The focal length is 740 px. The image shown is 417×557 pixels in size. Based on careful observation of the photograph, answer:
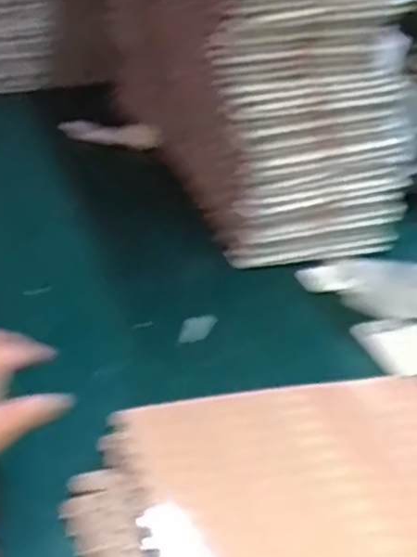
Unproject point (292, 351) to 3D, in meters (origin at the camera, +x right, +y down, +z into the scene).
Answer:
(0.085, 0.073, 0.753)

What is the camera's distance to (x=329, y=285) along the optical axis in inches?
33.23

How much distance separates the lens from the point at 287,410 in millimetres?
614

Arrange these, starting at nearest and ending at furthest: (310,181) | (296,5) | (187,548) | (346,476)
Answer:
(187,548) < (346,476) < (296,5) < (310,181)

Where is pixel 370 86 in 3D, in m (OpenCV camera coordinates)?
(0.180, -0.212, 0.807)

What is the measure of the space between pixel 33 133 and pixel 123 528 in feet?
3.55

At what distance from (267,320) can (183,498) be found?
0.903 ft

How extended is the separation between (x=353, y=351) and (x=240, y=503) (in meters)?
0.29

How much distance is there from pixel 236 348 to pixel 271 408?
0.14 metres

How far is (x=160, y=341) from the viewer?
733 mm

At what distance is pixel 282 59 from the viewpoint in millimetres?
759

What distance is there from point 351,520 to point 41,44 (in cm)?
104.7

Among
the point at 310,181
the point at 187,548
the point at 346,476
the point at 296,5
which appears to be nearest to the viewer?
the point at 187,548

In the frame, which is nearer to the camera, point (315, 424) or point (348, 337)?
point (315, 424)

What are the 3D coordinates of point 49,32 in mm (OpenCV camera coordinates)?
(-285, -441, 1310)

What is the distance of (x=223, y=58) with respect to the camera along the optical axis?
2.459 ft

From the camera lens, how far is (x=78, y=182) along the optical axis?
109.1cm

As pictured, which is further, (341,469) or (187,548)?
(341,469)

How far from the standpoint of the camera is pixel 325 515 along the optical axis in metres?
0.53

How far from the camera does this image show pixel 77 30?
1352 millimetres

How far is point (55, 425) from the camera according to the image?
2.033 feet

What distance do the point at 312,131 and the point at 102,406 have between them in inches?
15.07
